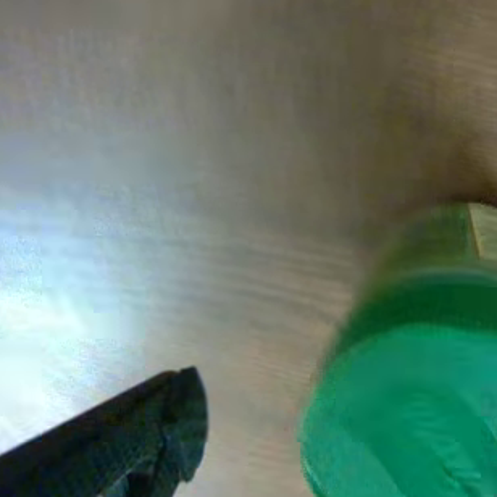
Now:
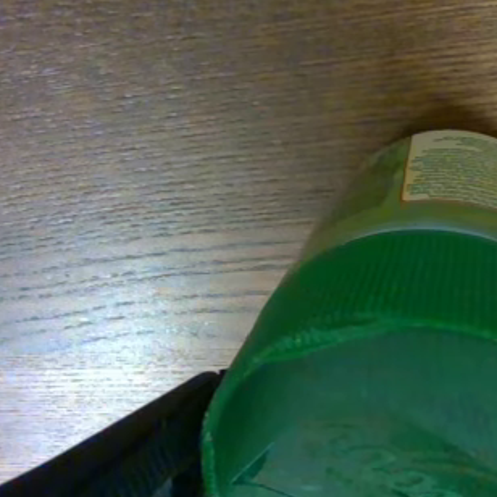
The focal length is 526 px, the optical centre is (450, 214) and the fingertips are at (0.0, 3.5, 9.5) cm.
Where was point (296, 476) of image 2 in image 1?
[374, 421]
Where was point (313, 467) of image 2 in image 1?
[390, 416]
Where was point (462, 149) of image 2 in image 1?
out of view
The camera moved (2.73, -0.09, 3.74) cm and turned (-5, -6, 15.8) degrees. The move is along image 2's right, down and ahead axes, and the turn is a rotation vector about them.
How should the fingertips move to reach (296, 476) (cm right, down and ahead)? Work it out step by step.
Same point in image 1: (374, 421)
Lens distortion: small
With the camera's turn undone = (374, 421) rotated by (5, 6, -15.8) degrees = (481, 374)
Shift in x = 481 - 296 = 185 px
Pixels from centre = 481 - 450 = 31 px
Depth = (focal length × move right - pixels from centre × move ahead) / shift = (526 × 2.73 - 31 × 3.74) / 185 = (1435.98 - 115.94) / 185 = 1320.04 / 185 = 7.1 cm
Right of the camera = (x - centre x) × depth / focal length = (296 - 450) × 7.1 / 526 = -2.1 cm
Down from the camera = (y - centre y) × depth / focal length = (476 - 214) × 7.1 / 526 = 3.5 cm
From the fingertips = (right, down, depth) - fingertips = (-2.1, 3.5, 7.1) - (0.0, 3.5, 9.5) = (-2.1, 0.0, -2.4) cm
Between the fingers? maybe
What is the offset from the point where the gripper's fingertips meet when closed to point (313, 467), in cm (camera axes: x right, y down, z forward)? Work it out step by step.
Same point in image 1: (390, 416)
Lens distortion: small
With the camera's turn undone = (390, 416) rotated by (5, 6, -15.8) degrees = (495, 366)
Shift in x = 495 - 313 = 182 px
Pixels from centre = 495 - 450 = 45 px
Depth = (focal length × move right - pixels from centre × move ahead) / shift = (526 × 2.73 - 45 × 3.74) / 182 = (1435.98 - 168.3) / 182 = 1267.68 / 182 = 7.0 cm
Right of the camera = (x - centre x) × depth / focal length = (313 - 450) × 7.0 / 526 = -1.8 cm
Down from the camera = (y - centre y) × depth / focal length = (467 - 214) × 7.0 / 526 = 3.4 cm
From the fingertips = (right, down, depth) - fingertips = (-1.8, 3.4, 7.0) - (0.0, 3.5, 9.5) = (-1.8, -0.1, -2.5) cm
Between the fingers? maybe
